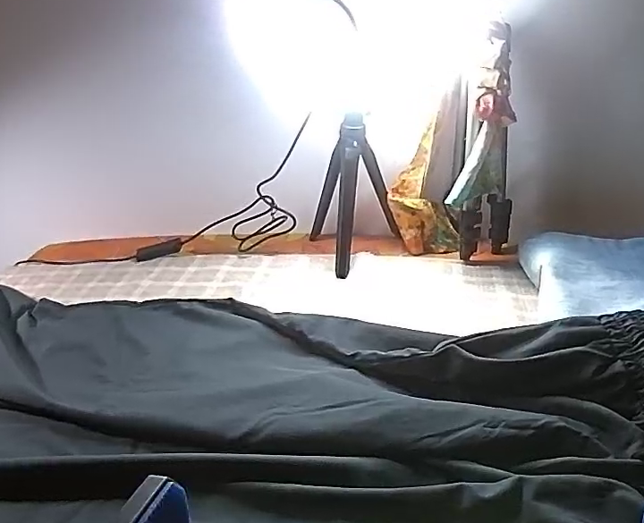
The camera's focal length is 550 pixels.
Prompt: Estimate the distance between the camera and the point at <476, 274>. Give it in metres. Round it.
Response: Estimated at 0.59m.

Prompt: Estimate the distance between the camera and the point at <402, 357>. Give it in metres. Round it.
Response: Estimated at 0.40m.

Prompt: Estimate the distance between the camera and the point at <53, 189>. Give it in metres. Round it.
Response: Estimated at 0.77m.

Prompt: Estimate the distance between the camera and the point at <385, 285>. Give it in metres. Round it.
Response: Estimated at 0.58m.

